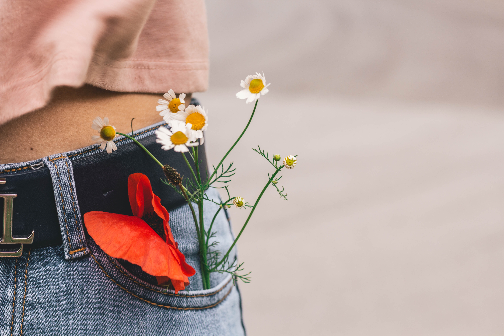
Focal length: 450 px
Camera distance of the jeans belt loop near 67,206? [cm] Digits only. 24.1
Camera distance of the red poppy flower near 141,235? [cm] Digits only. 23.7
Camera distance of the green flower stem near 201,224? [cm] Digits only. 25.7
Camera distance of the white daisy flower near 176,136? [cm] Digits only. 22.3
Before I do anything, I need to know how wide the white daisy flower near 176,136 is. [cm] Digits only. 2.0
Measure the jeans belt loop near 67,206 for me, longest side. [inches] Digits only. 2.2
